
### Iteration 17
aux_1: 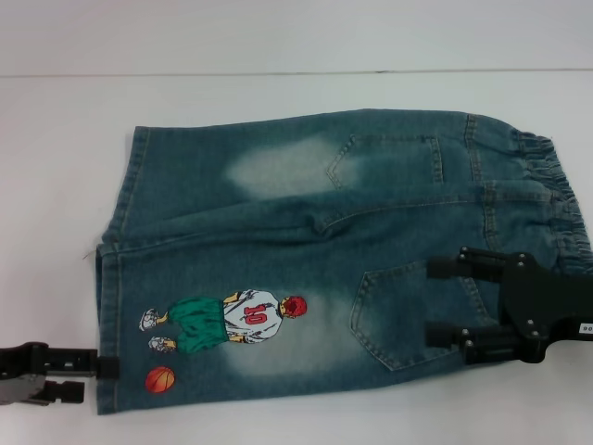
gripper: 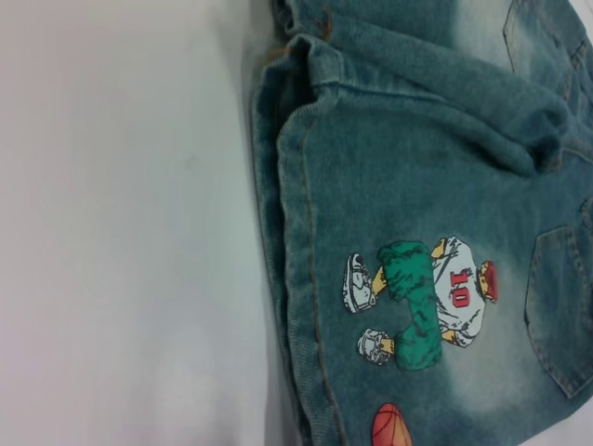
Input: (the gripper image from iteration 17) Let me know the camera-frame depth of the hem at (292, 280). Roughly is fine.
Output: 202 mm.

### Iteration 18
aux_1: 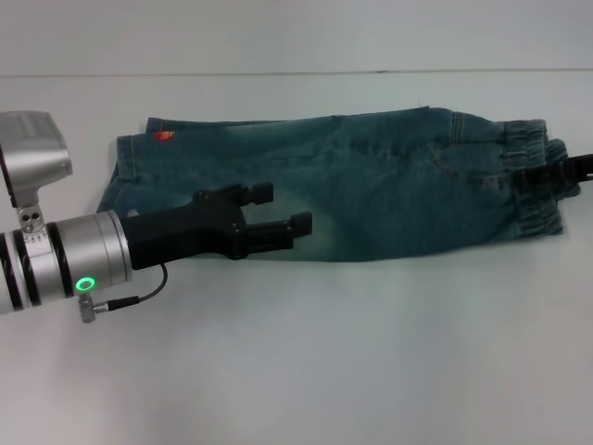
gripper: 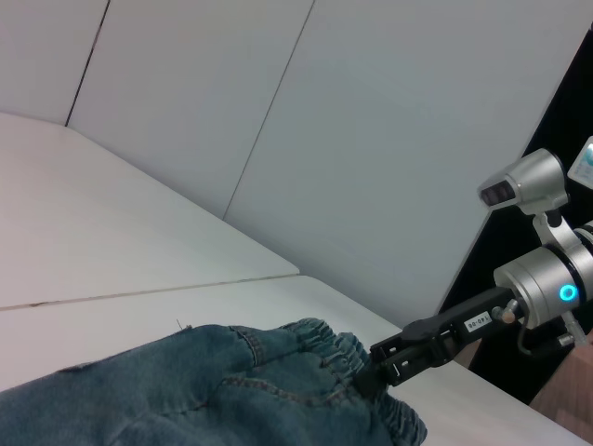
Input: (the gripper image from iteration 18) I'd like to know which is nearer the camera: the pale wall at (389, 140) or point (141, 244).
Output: Point (141, 244).
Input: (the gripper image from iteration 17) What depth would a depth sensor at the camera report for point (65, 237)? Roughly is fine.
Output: 144 mm.
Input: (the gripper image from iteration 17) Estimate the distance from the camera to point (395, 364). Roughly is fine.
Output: 245 mm.
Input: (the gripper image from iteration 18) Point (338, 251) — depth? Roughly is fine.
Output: 856 mm.
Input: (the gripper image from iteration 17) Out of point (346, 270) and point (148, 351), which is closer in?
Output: Point (148, 351).
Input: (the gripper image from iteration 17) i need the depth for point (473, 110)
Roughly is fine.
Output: 295 mm.
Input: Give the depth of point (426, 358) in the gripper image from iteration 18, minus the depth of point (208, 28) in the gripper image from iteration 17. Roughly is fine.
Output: 267 mm.
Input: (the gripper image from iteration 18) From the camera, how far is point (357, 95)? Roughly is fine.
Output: 856 mm.
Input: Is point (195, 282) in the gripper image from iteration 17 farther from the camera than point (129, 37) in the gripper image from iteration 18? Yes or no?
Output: No.
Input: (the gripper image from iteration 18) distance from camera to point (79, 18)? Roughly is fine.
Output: 1000 mm.
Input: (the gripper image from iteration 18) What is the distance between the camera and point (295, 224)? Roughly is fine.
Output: 888 mm.
